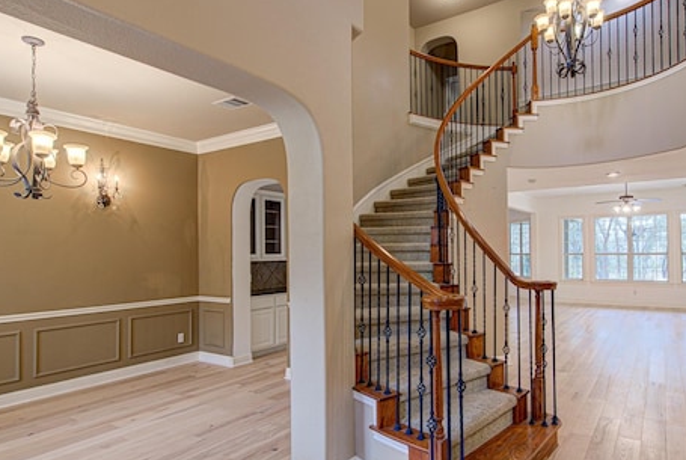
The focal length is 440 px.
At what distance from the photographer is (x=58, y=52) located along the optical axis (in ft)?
10.7

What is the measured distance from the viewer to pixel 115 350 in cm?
490

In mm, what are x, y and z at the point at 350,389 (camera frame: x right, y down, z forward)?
(46, 1001, 2682)

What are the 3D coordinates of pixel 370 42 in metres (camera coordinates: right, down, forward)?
(0.31, -2.13, 5.20)

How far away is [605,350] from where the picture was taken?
6.01 m

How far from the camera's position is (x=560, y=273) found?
11.5 m

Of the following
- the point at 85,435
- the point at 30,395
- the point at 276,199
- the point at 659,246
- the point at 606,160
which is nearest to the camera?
the point at 85,435

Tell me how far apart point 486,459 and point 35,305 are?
14.3 feet

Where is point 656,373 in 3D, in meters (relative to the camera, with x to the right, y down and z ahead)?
(3.55, 1.63, 4.88)

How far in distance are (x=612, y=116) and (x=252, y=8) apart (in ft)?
14.5

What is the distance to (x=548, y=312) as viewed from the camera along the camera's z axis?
9.55m

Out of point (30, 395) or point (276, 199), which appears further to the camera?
point (276, 199)

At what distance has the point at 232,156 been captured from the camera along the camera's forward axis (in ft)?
18.2

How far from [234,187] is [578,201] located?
9318 mm

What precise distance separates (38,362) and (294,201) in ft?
11.5

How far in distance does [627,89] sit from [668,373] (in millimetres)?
3194

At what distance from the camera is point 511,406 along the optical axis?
292 centimetres

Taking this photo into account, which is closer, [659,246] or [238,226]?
[238,226]

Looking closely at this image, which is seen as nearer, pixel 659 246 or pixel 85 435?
pixel 85 435

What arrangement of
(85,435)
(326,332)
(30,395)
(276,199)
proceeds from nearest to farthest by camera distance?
(326,332) < (85,435) < (30,395) < (276,199)

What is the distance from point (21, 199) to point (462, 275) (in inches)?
182

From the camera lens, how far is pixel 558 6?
4009 millimetres

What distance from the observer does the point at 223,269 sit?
18.3 feet
